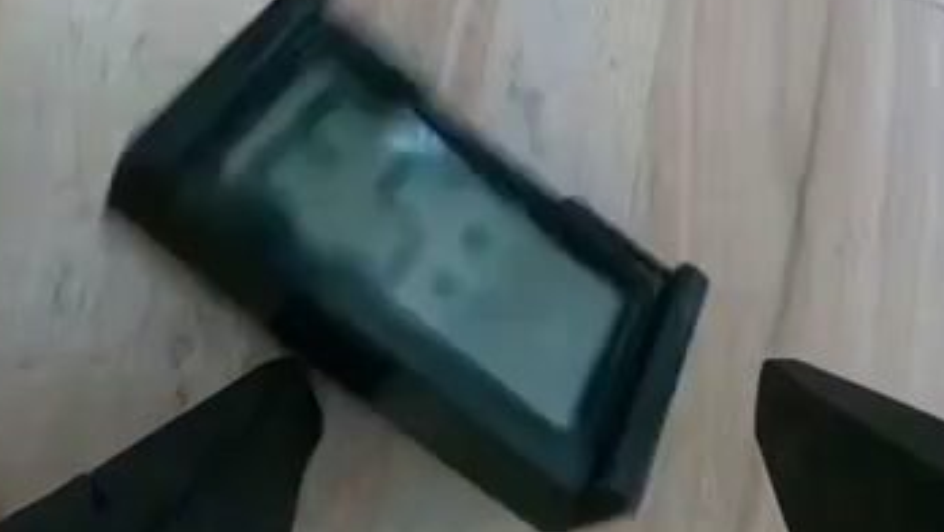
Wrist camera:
- Shift the hand to face the small black LCD clock: how much over and up or down in mm?
- 10mm left; 18mm up.
- From where this photo was taken, how far away is the small black LCD clock in mm?
- 97mm.
